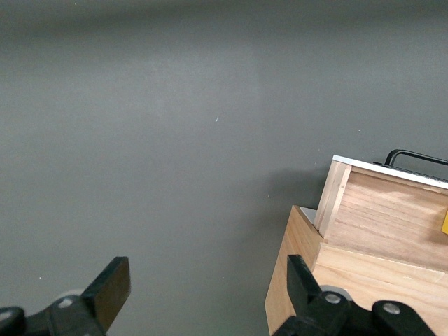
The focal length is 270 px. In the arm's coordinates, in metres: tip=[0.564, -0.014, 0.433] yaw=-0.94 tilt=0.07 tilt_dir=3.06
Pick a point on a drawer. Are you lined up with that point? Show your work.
Drawer: pixel (392, 224)
Going straight down, the gripper lands at: (230, 170)
Offset right in the image: about 0.288 m
Offset up in the image: about -0.083 m
Image right, in the arm's axes = (cos(yaw), sin(yaw)) = (cos(-0.94), sin(-0.94)) = (0.590, -0.808)
Image up, in the arm's axes = (-sin(yaw), cos(yaw)) = (0.808, 0.590)
Move = offset right * image right + offset up * image up = 0.288 * (0.590, -0.808) + (-0.083) * (0.808, 0.590) = (0.103, -0.282) m
Target = tip + move = (0.564, -0.014) + (0.103, -0.282) = (0.667, -0.296) m
Length of the move = sqrt(0.103^2 + (-0.282)^2) = 0.300 m
Lined up (within 0.02 m)? 0.300 >= 0.02, so no
